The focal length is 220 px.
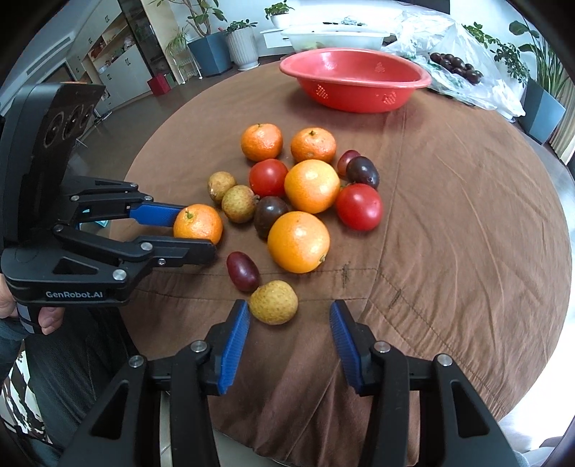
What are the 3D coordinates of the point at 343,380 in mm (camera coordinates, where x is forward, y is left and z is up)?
(106, -32, -74)

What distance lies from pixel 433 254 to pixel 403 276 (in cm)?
3.0

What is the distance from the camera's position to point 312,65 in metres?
0.25

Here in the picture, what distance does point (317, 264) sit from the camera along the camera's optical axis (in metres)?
0.12

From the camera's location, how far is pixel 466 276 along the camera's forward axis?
0.12 m

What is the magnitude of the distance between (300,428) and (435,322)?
0.339 feet

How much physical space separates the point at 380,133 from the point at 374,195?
0.12 meters

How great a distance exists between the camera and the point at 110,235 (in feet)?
0.67

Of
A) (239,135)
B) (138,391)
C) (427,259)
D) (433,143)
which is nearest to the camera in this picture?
(138,391)

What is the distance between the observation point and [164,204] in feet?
0.49

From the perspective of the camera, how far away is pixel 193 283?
0.496 feet

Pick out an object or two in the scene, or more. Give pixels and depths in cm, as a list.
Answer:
- lychee [274,301]: 11.3 cm
- red grape [242,271]: 13.3 cm

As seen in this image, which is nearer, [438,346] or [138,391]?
[138,391]

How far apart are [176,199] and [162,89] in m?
3.08

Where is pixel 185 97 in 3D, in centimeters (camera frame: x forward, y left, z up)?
(165.0, 102.5, 151.8)

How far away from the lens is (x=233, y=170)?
7.98 inches

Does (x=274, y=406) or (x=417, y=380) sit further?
(x=274, y=406)

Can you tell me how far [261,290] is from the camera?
4.69 inches
